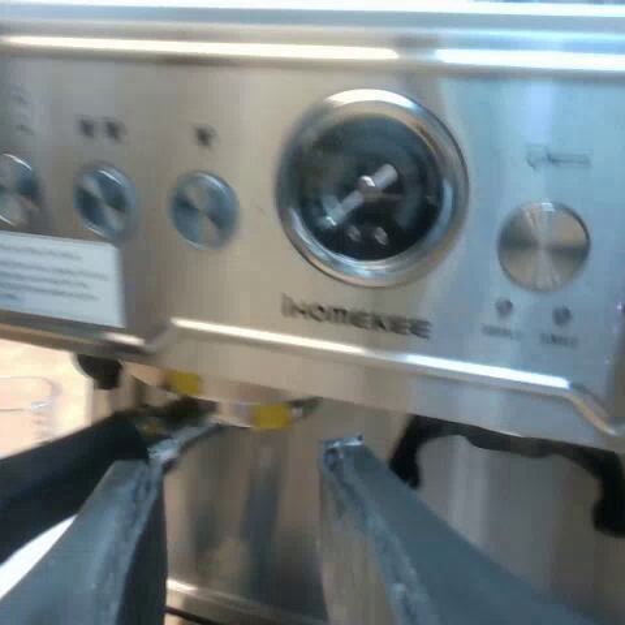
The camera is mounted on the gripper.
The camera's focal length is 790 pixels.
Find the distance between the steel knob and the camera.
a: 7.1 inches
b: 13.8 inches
a

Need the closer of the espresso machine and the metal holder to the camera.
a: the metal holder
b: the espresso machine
b

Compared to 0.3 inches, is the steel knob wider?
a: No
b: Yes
b

